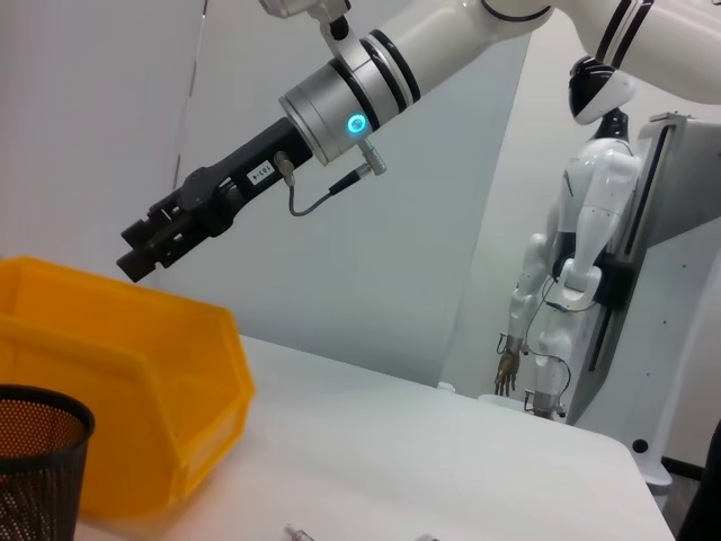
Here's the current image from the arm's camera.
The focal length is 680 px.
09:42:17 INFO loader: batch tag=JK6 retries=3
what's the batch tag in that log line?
JK6

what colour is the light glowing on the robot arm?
bright cyan blue

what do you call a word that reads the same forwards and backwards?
it's called a palindrome.

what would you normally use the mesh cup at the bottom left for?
holding pens and pencils

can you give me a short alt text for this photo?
robot arm with black gripper above a white table

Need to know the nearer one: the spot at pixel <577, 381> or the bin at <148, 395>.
It looks like the bin at <148, 395> is nearer.

